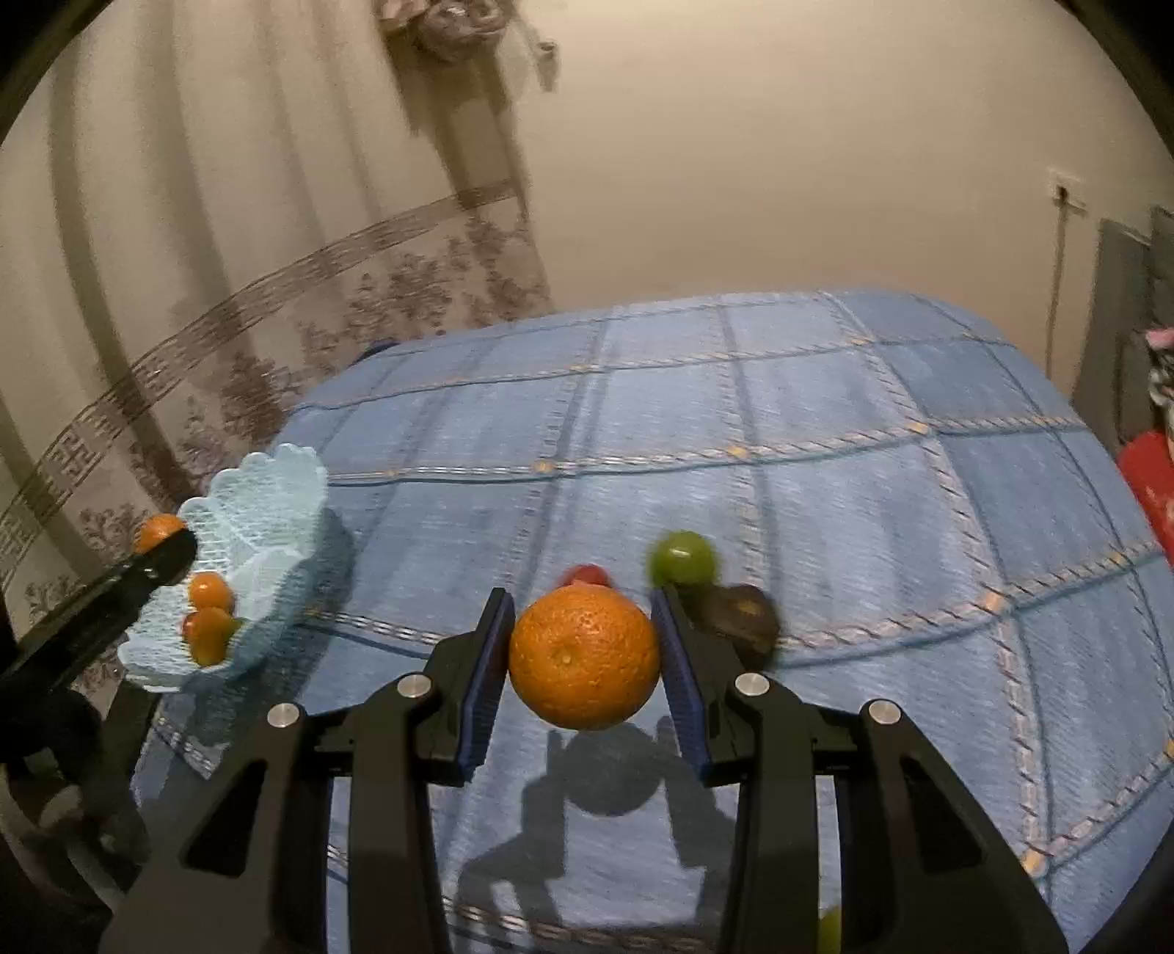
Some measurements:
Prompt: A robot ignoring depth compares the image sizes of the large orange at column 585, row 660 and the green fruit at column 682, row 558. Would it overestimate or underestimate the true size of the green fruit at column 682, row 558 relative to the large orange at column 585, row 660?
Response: underestimate

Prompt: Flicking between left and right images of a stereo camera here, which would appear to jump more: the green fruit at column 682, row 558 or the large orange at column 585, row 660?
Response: the large orange

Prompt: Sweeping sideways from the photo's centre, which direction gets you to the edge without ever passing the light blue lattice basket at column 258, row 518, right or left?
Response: right

